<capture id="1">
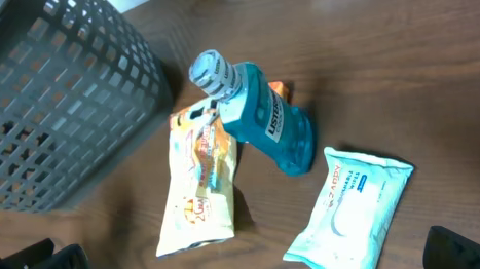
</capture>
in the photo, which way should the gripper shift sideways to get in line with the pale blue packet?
Right
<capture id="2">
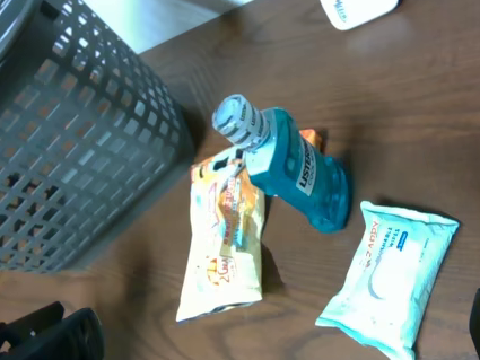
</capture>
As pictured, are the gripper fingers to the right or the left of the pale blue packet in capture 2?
Left
